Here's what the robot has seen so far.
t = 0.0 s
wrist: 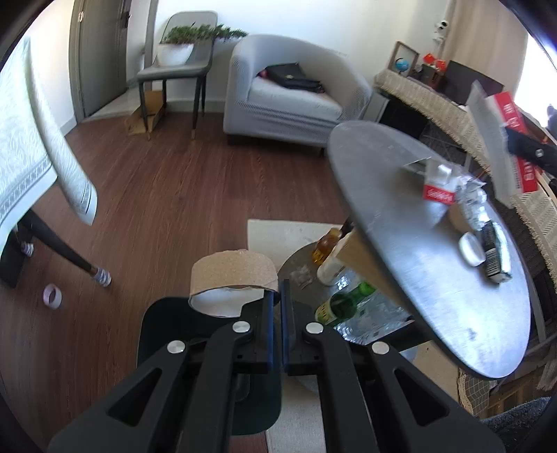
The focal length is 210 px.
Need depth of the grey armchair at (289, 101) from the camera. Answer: The grey armchair at (289, 101) lies at roughly 0.87 m from the camera.
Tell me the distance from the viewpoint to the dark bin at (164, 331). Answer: The distance between the lens and the dark bin at (164, 331) is 0.35 m.
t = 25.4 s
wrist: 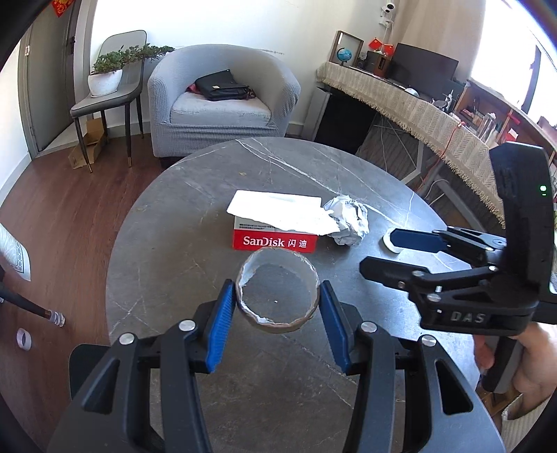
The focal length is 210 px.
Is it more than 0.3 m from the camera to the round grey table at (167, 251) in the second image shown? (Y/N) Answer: N.
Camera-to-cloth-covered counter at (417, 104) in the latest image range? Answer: The camera is separated from the cloth-covered counter at (417, 104) in the latest image by 0.68 m.
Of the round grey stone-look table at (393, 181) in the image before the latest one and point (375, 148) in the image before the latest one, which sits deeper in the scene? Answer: Depth comparison of the round grey stone-look table at (393, 181) in the image before the latest one and point (375, 148) in the image before the latest one: the farther is point (375, 148) in the image before the latest one.
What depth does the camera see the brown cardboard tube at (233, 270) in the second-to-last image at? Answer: The distance from the camera to the brown cardboard tube at (233, 270) in the second-to-last image comes out to 0.10 m.
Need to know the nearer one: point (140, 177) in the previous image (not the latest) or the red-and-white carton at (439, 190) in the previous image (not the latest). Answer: The nearer to the camera, of point (140, 177) in the previous image (not the latest) and the red-and-white carton at (439, 190) in the previous image (not the latest), is the red-and-white carton at (439, 190) in the previous image (not the latest).
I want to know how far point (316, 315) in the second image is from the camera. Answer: Measured from the camera, point (316, 315) in the second image is 0.16 m away.
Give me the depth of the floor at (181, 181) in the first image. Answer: The floor at (181, 181) in the first image appears at a camera distance of 0.87 m.
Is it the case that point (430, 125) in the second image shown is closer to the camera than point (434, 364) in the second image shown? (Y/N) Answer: N.
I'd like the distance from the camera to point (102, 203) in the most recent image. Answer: The range from the camera to point (102, 203) in the most recent image is 0.78 m.
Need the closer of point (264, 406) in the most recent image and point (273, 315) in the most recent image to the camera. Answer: Point (264, 406) in the most recent image and point (273, 315) in the most recent image differ in depth, and the closer of them is point (264, 406) in the most recent image.
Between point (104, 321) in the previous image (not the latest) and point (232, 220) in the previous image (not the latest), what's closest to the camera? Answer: Comparing point (104, 321) in the previous image (not the latest) and point (232, 220) in the previous image (not the latest), the smaller distance from the camera belongs to point (104, 321) in the previous image (not the latest).
